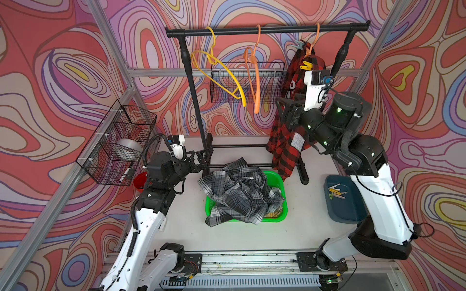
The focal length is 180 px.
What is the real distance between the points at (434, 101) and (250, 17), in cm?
74.4
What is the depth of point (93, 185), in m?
0.705
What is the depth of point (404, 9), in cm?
70.1
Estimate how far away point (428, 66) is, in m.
0.611
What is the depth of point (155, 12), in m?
0.741
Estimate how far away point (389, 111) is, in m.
0.763
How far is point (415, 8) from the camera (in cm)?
66.1
